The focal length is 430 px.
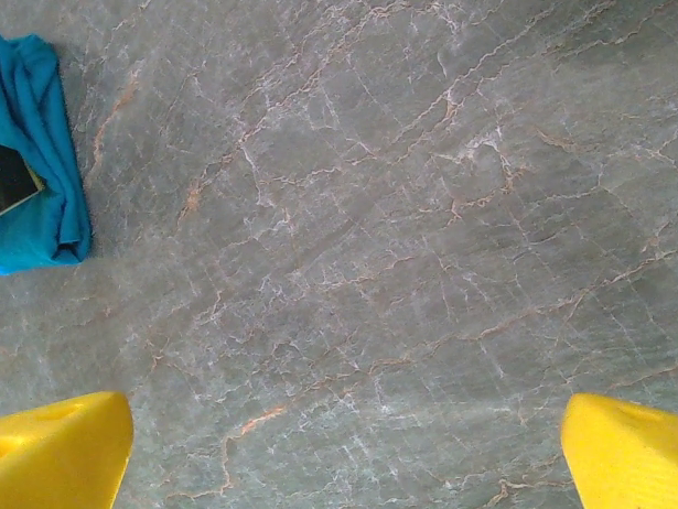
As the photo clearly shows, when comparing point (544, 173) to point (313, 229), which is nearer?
point (544, 173)

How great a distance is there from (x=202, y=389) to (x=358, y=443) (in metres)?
0.142

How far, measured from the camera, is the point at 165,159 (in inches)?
12.75

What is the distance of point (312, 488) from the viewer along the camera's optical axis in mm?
317

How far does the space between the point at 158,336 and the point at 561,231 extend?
317 millimetres

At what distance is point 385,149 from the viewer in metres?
0.242

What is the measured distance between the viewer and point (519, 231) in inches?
8.52

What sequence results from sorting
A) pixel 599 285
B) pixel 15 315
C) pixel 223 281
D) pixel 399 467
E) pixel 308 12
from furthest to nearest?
pixel 15 315
pixel 223 281
pixel 399 467
pixel 308 12
pixel 599 285

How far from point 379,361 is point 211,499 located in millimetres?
228

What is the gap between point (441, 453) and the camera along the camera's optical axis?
0.261 m

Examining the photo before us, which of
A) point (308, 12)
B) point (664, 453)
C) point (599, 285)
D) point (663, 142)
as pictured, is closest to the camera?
point (664, 453)

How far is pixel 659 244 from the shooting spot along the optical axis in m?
0.189

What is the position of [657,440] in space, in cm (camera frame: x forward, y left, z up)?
(6.9, -5.2, -3.0)

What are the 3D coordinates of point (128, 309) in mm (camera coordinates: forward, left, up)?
(380, 185, -48)

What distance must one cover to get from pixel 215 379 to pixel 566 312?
10.19 inches

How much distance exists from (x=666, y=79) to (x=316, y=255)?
19.6cm

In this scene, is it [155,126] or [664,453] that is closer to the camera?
[664,453]

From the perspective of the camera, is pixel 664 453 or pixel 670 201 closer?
pixel 664 453

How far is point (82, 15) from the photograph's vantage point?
13.32 inches

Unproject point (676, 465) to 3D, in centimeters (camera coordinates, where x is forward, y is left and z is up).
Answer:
(6.2, -5.0, -3.1)

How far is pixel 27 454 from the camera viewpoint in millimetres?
66

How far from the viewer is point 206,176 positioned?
30.8 centimetres

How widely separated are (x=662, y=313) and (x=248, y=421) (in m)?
0.280
